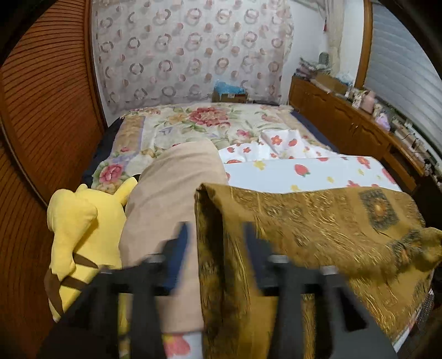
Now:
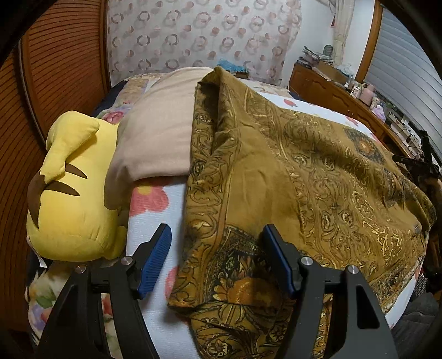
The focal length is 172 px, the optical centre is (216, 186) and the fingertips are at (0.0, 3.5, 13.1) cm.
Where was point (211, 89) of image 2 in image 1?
[212, 208]
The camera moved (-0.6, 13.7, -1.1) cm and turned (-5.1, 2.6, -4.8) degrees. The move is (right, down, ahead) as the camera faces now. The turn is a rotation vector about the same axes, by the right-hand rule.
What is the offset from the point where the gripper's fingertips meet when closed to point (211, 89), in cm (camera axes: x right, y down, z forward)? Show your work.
Same point in image 1: (212, 208)
Lens distortion: too large to triangulate
Estimated depth ≈ 20.7 cm
Right of the camera ≈ -0.7 cm
Down from the camera ≈ -13.2 cm
Offset = (right, down, depth) - fingertips = (-0.7, -13.2, 20.7) - (0.0, 3.5, 13.1) = (-0.7, -16.7, 7.6) cm
Is that point where the fingertips would close? no
